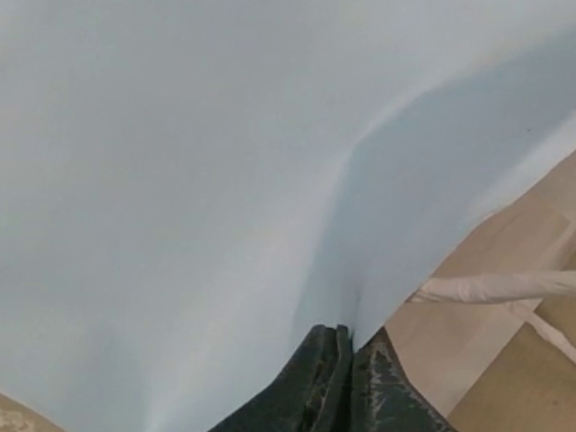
The camera is separated from the paper bag at pixel [91, 65] by 23.3cm.
Between the point at [52, 85] and the point at [355, 222], the object deeper in the scene is the point at [52, 85].
The camera is separated from the point at [141, 341] by 22.4cm.
Between the point at [27, 0] and the point at [336, 394], the more distant from the lens is the point at [27, 0].
